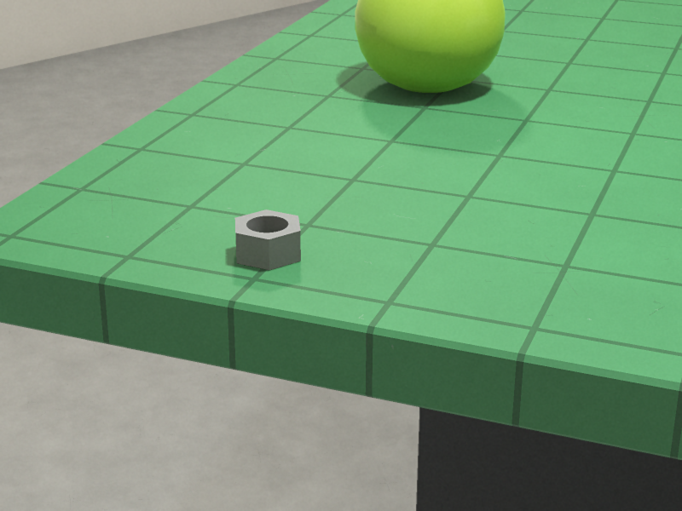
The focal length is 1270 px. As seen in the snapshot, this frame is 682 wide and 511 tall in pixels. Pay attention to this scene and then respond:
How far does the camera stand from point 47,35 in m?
3.182

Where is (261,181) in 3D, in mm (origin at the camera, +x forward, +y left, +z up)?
(586, 37, 34)

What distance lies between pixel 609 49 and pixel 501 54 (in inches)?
2.70

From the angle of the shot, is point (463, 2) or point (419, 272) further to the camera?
point (463, 2)

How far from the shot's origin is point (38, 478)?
1574 mm

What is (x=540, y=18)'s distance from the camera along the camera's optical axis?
852mm

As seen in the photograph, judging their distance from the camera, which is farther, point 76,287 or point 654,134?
point 654,134

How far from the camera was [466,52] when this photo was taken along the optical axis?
668mm

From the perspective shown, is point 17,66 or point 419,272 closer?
point 419,272

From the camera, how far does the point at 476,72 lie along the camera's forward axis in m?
0.685

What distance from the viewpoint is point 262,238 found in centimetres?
49.6

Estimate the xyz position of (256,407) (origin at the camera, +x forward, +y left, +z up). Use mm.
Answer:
(1723, 115, -206)

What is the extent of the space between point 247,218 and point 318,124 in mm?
155

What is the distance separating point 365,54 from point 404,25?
0.038 metres

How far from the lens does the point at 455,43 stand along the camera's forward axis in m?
0.663

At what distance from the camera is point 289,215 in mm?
516
